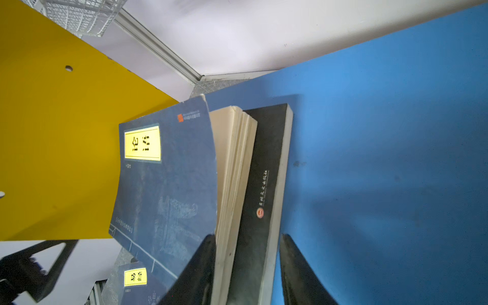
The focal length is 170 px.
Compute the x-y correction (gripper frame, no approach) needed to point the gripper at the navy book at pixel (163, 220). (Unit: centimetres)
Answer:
left 6.8 cm, down 3.0 cm
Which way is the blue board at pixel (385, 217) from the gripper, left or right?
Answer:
right
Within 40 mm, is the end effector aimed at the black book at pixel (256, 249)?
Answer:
yes
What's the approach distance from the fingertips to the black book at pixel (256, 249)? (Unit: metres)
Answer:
around 0.012 m
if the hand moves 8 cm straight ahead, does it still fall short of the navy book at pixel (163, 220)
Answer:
no
